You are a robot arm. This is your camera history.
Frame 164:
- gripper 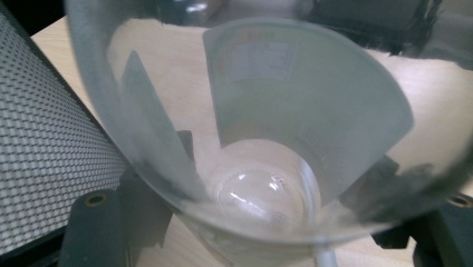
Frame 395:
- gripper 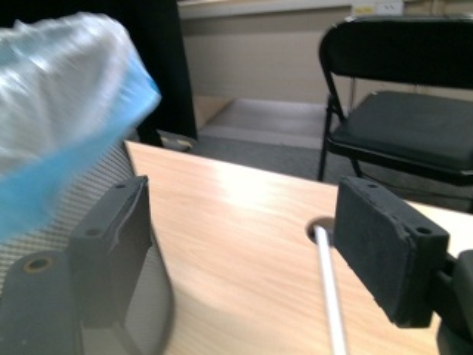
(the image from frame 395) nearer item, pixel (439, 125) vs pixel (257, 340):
Pixel (257, 340).
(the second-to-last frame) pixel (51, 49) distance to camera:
435 mm.
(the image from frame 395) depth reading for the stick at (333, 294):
320 mm.
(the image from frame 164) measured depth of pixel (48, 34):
475 mm.
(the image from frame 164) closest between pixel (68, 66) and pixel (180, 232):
Pixel (180, 232).
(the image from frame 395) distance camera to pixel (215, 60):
1788 mm.
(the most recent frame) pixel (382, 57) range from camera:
799 mm.
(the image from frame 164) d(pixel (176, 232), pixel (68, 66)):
351 mm.
